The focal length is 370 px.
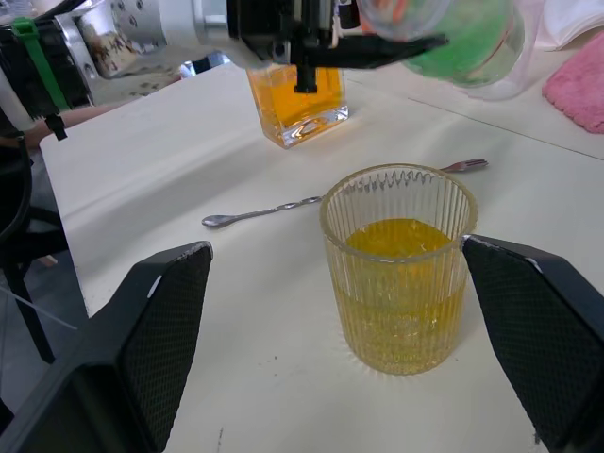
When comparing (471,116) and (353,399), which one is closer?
(353,399)

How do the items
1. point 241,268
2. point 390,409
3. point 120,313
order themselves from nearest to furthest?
point 120,313 → point 390,409 → point 241,268

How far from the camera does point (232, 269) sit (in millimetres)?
284

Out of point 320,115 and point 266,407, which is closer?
point 266,407

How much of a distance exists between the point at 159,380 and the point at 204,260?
3.2cm

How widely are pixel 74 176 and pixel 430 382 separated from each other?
0.449 meters

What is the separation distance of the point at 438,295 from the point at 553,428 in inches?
3.87

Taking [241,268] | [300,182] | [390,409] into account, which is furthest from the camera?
[300,182]

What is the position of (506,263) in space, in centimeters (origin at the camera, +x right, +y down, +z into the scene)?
(4.6, 0.9, 8.2)

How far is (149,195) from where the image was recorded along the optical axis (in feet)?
1.267

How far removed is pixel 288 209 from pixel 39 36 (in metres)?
0.210

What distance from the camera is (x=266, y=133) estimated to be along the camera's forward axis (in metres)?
0.431

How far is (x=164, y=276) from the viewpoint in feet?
0.236

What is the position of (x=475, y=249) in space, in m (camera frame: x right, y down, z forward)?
(0.046, 0.007, 0.097)

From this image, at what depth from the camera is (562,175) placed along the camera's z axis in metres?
0.295

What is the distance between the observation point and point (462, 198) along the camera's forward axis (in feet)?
0.557

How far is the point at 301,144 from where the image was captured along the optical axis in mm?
415

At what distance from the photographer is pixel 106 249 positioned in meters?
0.329

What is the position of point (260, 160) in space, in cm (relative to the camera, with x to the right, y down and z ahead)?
(-4.5, -6.7, 40.2)

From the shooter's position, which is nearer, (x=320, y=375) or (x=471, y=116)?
(x=320, y=375)

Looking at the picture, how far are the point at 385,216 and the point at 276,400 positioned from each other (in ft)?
0.389

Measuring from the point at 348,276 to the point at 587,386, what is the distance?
0.111 m

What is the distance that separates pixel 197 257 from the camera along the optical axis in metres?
0.089
